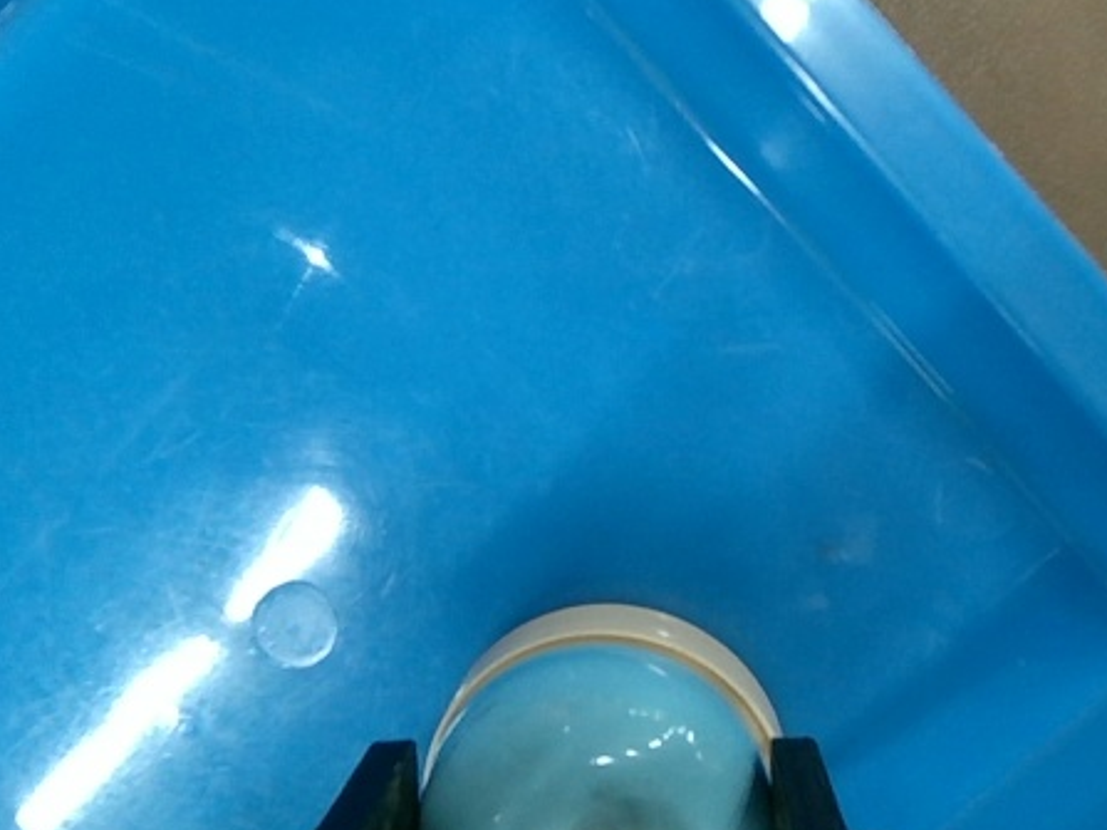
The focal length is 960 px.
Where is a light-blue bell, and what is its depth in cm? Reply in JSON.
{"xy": [593, 791], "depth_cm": 13.3}
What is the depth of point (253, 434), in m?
0.17
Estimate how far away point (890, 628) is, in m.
0.17
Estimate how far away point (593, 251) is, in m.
0.17
